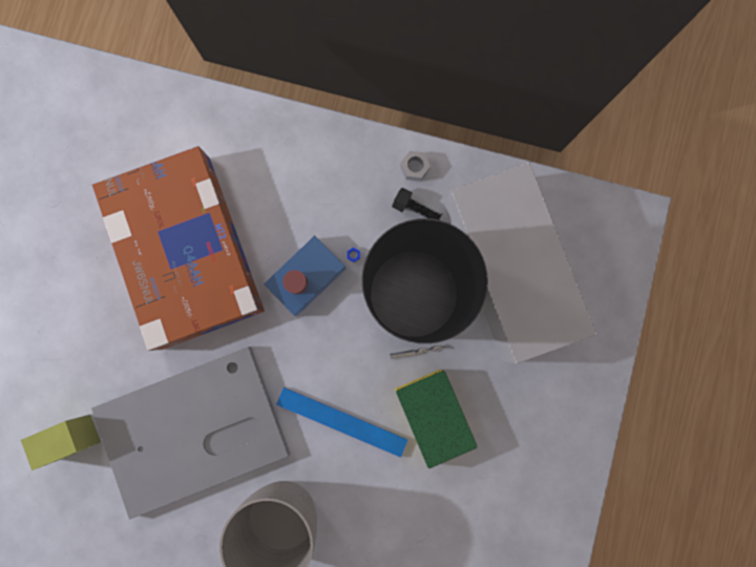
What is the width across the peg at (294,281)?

1.0 inches

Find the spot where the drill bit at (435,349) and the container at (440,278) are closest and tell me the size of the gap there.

0.5 inches

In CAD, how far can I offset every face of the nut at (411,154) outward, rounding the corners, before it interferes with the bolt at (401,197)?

0.5 inches

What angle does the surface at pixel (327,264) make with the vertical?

90°

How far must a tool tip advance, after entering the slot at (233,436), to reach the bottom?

0.2 inches

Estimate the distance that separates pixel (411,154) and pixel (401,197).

2.3 inches

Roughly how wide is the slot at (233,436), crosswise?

1.1 inches

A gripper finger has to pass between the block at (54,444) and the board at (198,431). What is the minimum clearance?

0.4 inches

